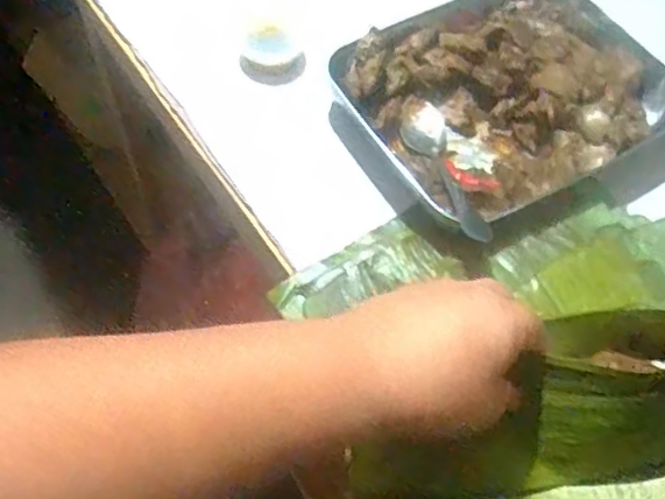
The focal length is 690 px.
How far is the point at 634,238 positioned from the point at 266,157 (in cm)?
42.2

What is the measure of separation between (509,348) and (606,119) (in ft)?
0.922

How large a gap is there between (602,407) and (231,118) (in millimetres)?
520

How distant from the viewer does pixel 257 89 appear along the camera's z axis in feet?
2.578

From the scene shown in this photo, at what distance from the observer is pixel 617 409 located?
1.352 feet

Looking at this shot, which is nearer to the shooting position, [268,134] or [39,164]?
[268,134]

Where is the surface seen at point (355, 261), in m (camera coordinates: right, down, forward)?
(0.016, 0.009, 0.496)

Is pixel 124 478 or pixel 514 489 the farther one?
pixel 514 489

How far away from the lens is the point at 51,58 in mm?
1266

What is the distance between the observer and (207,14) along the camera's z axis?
2.554 ft

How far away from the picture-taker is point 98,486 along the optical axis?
10.00 inches

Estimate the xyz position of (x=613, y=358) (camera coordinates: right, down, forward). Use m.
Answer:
(0.160, 0.062, 0.403)

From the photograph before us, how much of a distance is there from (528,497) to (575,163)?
0.848 ft

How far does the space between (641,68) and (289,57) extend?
0.296 meters

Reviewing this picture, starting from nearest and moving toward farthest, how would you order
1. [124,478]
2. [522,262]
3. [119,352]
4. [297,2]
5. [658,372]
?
[124,478] < [119,352] < [658,372] < [522,262] < [297,2]

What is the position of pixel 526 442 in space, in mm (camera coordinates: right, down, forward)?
(114, 113, 411)

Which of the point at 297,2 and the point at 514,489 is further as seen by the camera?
the point at 297,2

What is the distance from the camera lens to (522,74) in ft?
1.887

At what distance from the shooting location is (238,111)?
78.3cm

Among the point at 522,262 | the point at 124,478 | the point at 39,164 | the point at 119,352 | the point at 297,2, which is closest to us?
the point at 124,478

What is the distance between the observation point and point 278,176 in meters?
0.804

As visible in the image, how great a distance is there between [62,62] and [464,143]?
38.09 inches

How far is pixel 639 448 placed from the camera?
1.369 feet
